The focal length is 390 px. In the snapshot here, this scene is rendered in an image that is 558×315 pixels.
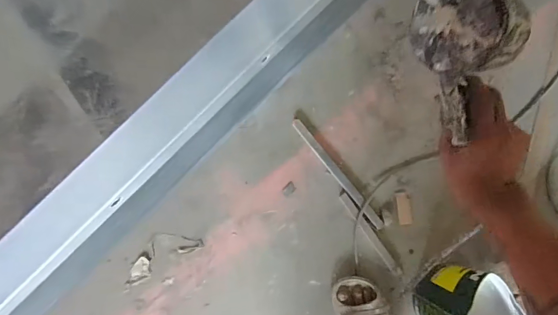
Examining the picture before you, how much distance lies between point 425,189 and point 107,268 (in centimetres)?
74.6

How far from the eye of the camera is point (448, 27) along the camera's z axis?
30.7cm

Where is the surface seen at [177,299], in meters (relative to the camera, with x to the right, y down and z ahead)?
(-0.227, 0.319, 0.880)

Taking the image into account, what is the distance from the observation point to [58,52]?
901 millimetres

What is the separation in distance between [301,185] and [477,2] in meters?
0.64

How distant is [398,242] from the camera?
88.8 centimetres

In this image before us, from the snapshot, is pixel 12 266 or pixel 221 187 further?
pixel 221 187

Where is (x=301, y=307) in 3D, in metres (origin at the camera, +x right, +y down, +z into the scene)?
(0.054, 0.347, 0.892)

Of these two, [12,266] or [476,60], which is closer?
[476,60]

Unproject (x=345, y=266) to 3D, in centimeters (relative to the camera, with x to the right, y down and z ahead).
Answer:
(15.3, 25.1, 88.3)

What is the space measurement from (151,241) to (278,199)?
30.3 centimetres

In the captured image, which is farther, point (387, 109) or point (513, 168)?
point (387, 109)

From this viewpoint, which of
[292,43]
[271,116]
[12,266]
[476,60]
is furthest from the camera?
[271,116]

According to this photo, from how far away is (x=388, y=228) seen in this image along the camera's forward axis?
2.909 feet

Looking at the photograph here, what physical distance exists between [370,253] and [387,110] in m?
0.34

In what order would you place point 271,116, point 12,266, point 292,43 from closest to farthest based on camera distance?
1. point 12,266
2. point 292,43
3. point 271,116

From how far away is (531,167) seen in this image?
904 millimetres

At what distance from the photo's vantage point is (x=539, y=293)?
14.55 inches

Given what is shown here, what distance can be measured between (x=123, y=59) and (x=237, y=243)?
1.602 feet

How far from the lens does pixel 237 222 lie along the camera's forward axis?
2.886ft

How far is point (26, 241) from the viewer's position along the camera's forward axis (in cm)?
39.6

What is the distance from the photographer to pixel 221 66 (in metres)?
0.41

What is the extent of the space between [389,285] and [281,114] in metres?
0.46
